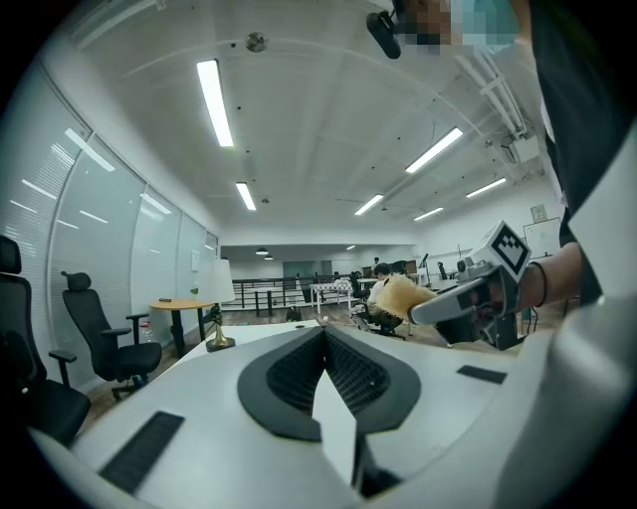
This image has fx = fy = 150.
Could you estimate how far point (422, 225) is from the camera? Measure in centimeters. approx. 583.3 cm
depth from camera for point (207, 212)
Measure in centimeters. approx. 346.3 cm
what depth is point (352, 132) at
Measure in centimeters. approx. 257.4 cm
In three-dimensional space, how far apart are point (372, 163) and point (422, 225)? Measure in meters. approx. 4.073 m
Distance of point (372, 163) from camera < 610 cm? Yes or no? yes
